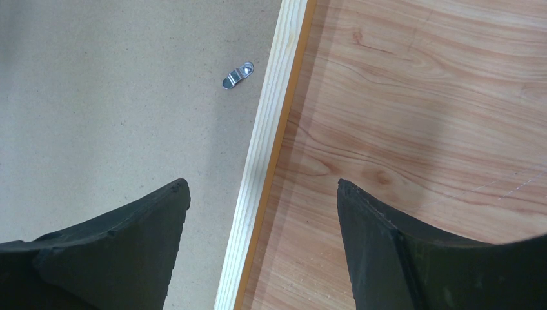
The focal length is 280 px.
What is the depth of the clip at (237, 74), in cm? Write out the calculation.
True size ≈ 2.4 cm
Edges: (222, 86), (252, 64)
Size in the image = √((252 - 222)² + (86 - 64)²) = 37 px
Depth = focal length · true size / size in the image = 280 · 2.4 / 37 = 18.2 cm
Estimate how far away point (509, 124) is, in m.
0.141
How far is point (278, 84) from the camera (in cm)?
16.0
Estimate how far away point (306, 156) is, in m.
0.178
